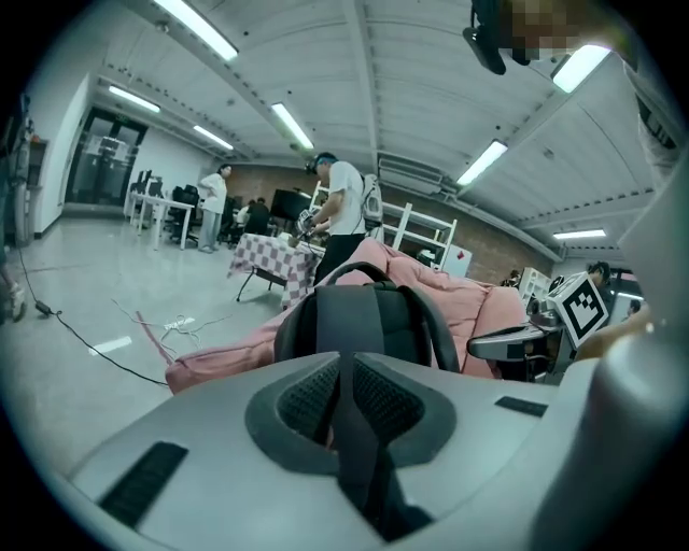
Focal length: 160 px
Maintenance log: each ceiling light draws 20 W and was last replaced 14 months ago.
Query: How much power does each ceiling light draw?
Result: Each ceiling light draws 20 W.
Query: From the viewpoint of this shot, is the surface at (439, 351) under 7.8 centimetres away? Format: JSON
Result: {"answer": false}
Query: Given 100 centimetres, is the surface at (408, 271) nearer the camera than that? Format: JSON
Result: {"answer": true}
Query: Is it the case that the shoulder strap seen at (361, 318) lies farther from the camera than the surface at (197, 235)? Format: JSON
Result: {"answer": false}
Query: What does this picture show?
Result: It is a fisheye view from a gripper, facing a black bag on pink fabric in a workroom with several people.
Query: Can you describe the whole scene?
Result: The gripper's grey body and dark jaws fill the foreground, with a black bag lying on pink fabric just beyond them. Behind that, a person in a white T-shirt and a backpack stands by a table with a checkered cloth, and other people are near desks further back. Cables lie on the pale floor to the left, and a device with a black-and-white square marker is on the right.
